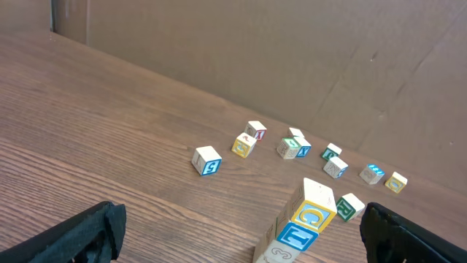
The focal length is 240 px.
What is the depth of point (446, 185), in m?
0.652
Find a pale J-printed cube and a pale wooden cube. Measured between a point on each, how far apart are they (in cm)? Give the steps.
Pale J-printed cube: at (206, 160), depth ≈ 33.9 cm
Pale wooden cube: at (336, 166), depth ≈ 47.1 cm
Offset in the image plane ≈ 24.5 cm
Depth offset = 47.1 - 33.9 = 13.2 cm
Distance = √(offset in the image plane² + depth offset²) = √(24.5² + 13.2²) = 27.8 cm
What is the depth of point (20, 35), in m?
0.526
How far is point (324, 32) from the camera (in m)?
0.529
